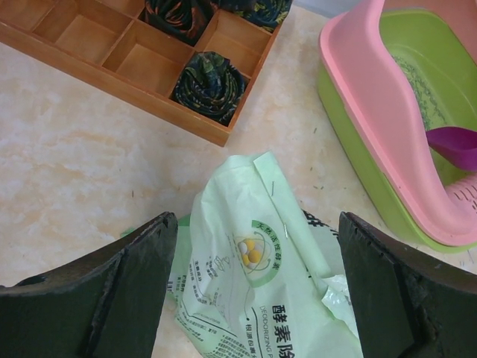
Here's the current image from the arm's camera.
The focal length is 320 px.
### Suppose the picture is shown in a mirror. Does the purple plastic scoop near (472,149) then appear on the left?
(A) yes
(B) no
A

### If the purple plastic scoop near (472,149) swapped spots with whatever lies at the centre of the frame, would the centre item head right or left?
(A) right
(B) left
A

